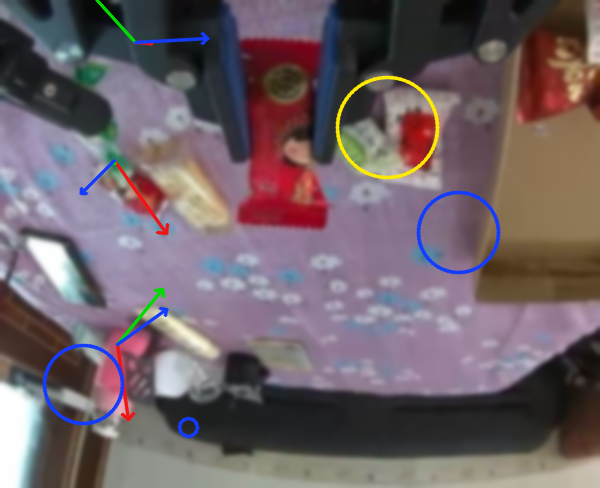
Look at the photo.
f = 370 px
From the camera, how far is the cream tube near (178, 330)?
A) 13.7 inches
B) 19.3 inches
B
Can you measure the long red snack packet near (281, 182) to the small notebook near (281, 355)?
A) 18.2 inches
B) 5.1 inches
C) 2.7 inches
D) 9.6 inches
A
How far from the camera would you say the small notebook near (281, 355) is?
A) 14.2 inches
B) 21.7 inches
B
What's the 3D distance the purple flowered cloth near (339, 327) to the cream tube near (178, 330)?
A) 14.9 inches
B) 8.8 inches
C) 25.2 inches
B
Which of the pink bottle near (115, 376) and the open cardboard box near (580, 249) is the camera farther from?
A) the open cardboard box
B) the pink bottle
B
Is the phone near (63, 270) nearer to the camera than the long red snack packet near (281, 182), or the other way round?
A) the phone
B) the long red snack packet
B
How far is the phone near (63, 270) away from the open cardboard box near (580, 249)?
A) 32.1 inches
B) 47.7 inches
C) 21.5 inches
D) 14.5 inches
C
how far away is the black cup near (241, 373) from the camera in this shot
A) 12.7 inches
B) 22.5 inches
B
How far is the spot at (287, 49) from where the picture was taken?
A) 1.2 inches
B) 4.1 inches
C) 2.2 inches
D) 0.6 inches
B
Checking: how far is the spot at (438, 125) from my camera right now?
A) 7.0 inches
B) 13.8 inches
A
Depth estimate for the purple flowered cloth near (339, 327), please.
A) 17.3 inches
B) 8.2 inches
A
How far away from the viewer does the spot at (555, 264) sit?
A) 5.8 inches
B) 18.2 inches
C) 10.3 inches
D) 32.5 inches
C
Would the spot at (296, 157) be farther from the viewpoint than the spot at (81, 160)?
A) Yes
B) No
B
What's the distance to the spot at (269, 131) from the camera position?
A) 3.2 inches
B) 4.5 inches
B
